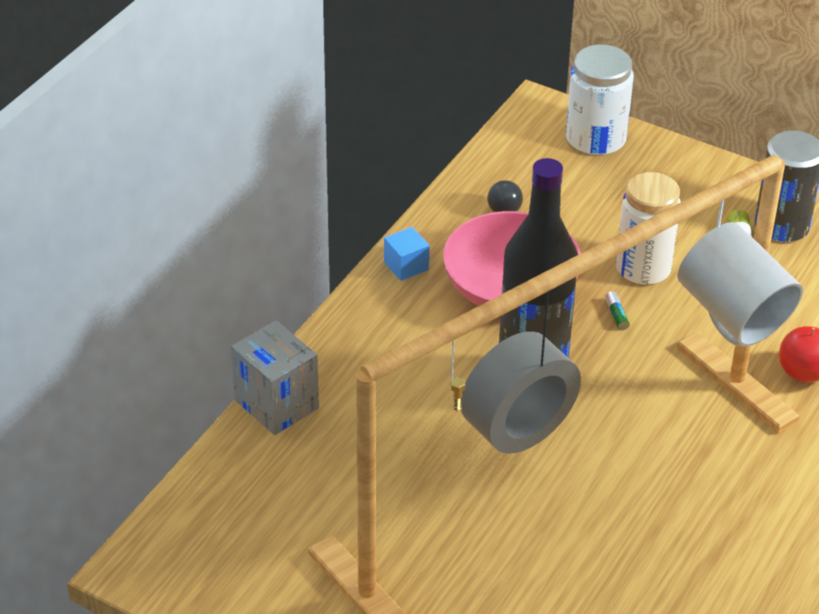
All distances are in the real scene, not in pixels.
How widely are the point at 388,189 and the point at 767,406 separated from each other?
150.8cm

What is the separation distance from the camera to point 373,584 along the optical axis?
1.896 metres

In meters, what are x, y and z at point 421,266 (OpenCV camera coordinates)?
(0.013, -0.046, 2.258)

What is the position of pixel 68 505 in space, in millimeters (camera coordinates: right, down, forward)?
(-442, 258, 2543)

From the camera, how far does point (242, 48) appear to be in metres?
2.511

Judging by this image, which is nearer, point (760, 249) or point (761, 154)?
point (760, 249)

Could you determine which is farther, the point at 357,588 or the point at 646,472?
the point at 646,472

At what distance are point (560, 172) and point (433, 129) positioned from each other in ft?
5.665

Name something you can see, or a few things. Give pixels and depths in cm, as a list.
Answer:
- can (794, 184): 224.4 cm
- block (406, 253): 223.2 cm

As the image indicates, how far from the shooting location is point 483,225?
2.275 m

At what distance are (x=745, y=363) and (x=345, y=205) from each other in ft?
4.833

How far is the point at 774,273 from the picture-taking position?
1895 mm

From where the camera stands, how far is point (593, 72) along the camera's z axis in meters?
2.349

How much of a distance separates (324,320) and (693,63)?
69.0 cm

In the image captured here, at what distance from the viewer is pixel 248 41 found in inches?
99.13

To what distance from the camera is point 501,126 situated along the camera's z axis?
2.465 m

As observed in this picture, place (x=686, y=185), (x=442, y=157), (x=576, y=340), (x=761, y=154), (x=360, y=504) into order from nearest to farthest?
(x=360, y=504), (x=576, y=340), (x=686, y=185), (x=761, y=154), (x=442, y=157)

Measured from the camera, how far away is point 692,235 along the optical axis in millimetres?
2319
